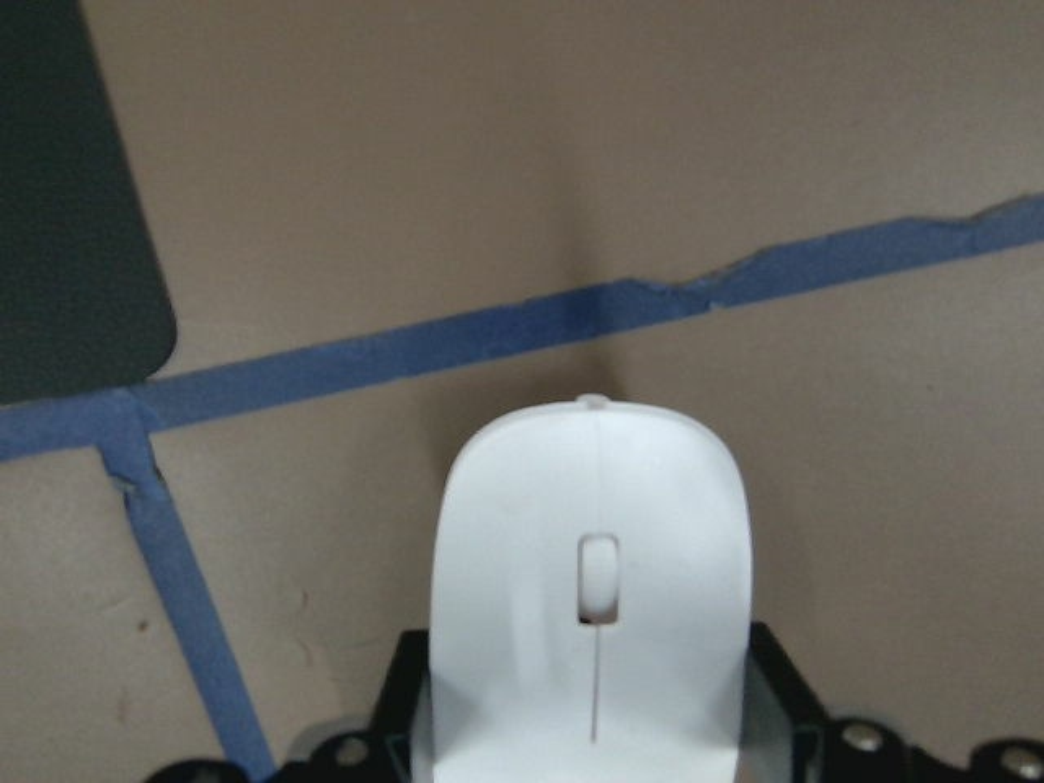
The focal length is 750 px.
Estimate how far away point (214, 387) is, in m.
0.143
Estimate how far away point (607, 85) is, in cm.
13.1
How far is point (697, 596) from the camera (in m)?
0.142
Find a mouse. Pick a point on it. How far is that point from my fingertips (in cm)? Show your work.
Where the fingertips would meet: pixel (582, 669), depth ≈ 16.0 cm
Mouse: pixel (592, 566), depth ≈ 14.0 cm
Ahead = object depth − fingertip depth = 14.0 − 16.0 = -2.0 cm
Right of the fingertips ≈ 0.1 cm
Down from the fingertips ≈ -2.6 cm
Total distance = √(ahead² + right² + down²) = √((-2.0)² + 0.1² + (-2.6)²) = 3.3 cm
